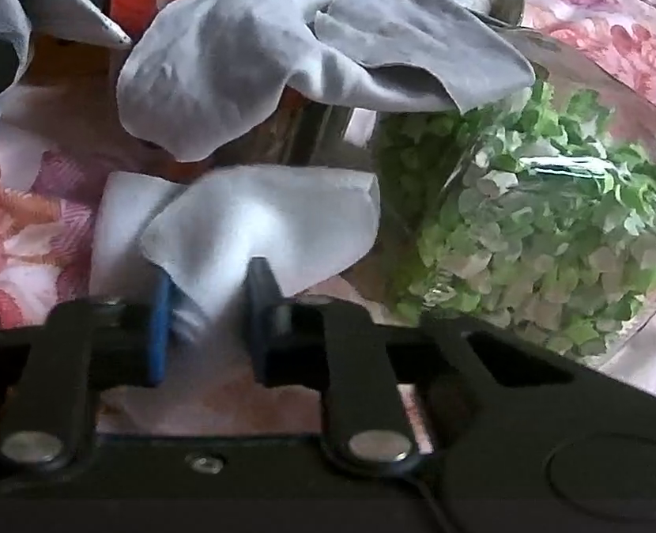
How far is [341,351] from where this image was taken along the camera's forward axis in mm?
87

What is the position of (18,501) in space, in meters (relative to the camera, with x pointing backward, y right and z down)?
(-0.049, -0.029, 0.024)

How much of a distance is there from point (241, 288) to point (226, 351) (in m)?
0.014

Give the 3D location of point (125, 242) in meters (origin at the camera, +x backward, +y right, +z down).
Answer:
(-0.131, -0.047, -0.005)

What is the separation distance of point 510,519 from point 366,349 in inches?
1.53

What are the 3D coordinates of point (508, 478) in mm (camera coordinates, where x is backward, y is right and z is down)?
(-58, 20, 23)

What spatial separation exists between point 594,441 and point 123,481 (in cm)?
5.4

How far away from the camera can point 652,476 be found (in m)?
0.057

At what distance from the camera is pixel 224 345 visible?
12.1 centimetres

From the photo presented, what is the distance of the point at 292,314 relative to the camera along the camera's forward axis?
10.4cm

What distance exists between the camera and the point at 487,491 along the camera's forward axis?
57 mm

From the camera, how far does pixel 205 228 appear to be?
126 mm

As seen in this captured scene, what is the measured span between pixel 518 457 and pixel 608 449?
0.040ft

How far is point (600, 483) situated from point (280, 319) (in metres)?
0.063

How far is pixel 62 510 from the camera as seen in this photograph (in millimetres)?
49

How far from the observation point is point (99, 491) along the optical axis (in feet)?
0.181

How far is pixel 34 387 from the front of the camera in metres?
0.068
